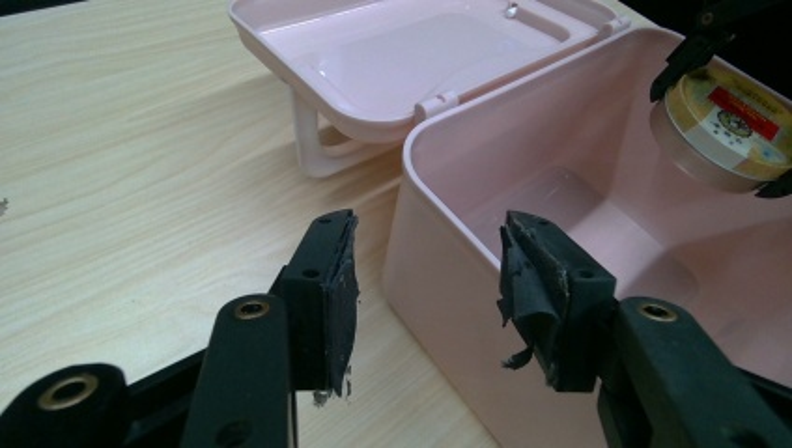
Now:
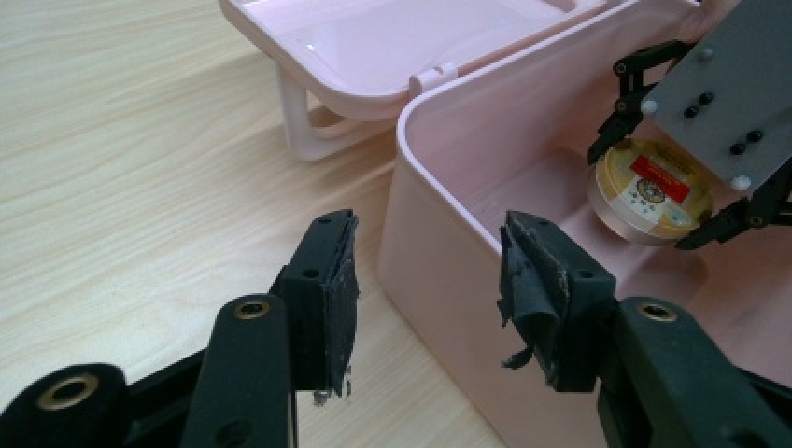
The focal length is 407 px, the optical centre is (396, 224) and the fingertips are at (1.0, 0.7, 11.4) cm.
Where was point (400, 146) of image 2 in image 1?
[405, 166]
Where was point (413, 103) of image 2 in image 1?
[418, 128]
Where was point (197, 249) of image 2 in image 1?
[211, 260]
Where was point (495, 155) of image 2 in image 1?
[495, 174]
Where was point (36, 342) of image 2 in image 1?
[60, 346]
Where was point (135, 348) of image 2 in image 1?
[152, 352]
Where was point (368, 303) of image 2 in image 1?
[372, 313]
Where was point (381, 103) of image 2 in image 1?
[388, 128]
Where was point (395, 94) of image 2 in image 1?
[400, 120]
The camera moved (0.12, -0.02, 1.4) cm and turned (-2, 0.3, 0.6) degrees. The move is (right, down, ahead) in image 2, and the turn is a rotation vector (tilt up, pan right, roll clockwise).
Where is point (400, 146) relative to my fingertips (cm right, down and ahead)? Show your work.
Match in image 1: (405, 166)
Lens distortion: small
Corrected for the turn = (405, 166) rotated by (2, -0.3, -0.6) degrees = (402, 151)
Parallax in y = 151 - 146 = 5 px, too small to triangulate
Depth ≈ 14.4 cm
Right of the camera = (x - centre x) · depth / focal length = (400 - 396) · 14.4 / 407 = 0.1 cm
Down from the camera = (y - centre y) · depth / focal length = (146 - 224) · 14.4 / 407 = -2.8 cm
Offset = (right, down, depth) - fingertips = (0.1, -2.8, 14.4) - (1.0, 0.7, 11.4) = (-0.9, -3.5, 3.0) cm
Is that point where the fingertips would close? no
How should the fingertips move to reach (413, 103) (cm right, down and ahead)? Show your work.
Match in image 1: (418, 128)
Lens distortion: small
Corrected for the turn = (418, 128) rotated by (2, -0.3, -0.6) degrees = (415, 113)
Parallax in y = 113 - 103 = 10 px
Pixels from centre = 113 - 224 = -111 px
Depth = (focal length · move down - pixels from centre · move ahead) / parallax = (407 · (-0.02) - (-111) · 1.4) / 10 = (-8.14 - (-155.4)) / 10 = 147.26 / 10 = 14.7 cm
Right of the camera = (x - centre x) · depth / focal length = (413 - 396) · 14.7 / 407 = 0.6 cm
Down from the camera = (y - centre y) · depth / focal length = (103 - 224) · 14.7 / 407 = -4.4 cm
Offset = (right, down, depth) - fingertips = (0.6, -4.4, 14.7) - (1.0, 0.7, 11.4) = (-0.4, -5.1, 3.3) cm
Is that point where the fingertips would close? no
